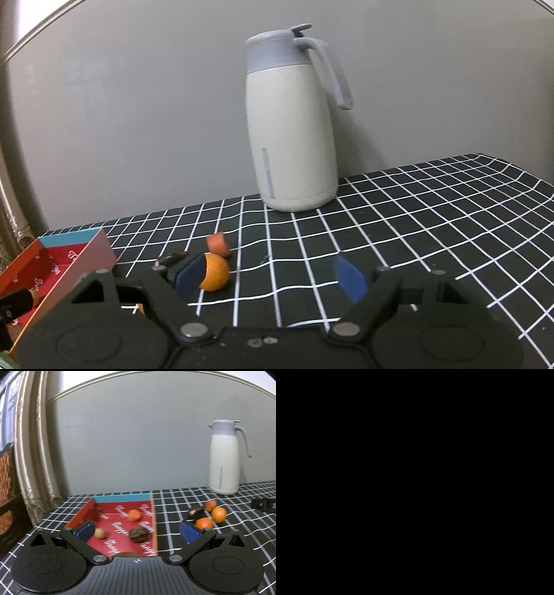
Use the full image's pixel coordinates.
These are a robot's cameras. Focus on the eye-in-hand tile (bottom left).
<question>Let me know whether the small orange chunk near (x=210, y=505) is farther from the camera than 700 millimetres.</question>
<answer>no</answer>
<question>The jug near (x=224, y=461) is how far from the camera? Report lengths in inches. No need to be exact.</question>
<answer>13 inches</answer>
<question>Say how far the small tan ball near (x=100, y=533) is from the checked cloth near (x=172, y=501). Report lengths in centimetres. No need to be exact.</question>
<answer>24 centimetres</answer>
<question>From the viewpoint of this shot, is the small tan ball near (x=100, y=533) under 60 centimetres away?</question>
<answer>yes</answer>
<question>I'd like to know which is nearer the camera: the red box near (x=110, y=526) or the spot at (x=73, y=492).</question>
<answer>the red box near (x=110, y=526)</answer>
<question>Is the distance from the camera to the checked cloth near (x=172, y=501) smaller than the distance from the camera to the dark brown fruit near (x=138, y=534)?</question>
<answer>no</answer>
